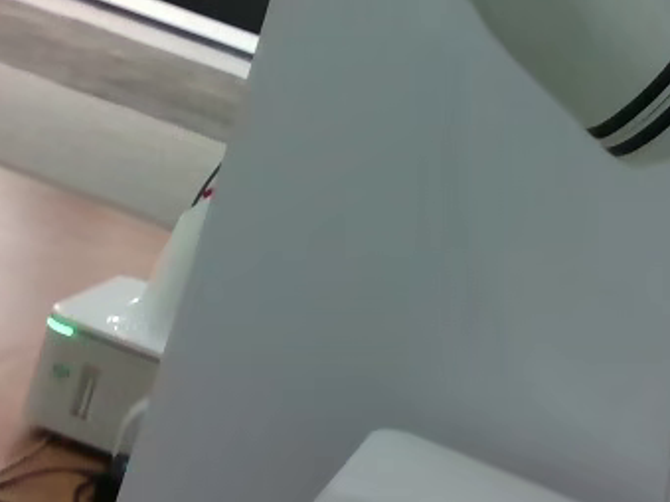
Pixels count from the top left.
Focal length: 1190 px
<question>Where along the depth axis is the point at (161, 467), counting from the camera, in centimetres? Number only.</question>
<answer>88.3</answer>
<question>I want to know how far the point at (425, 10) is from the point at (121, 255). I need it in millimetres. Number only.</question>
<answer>2855</answer>
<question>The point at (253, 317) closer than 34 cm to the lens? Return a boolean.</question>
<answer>false</answer>
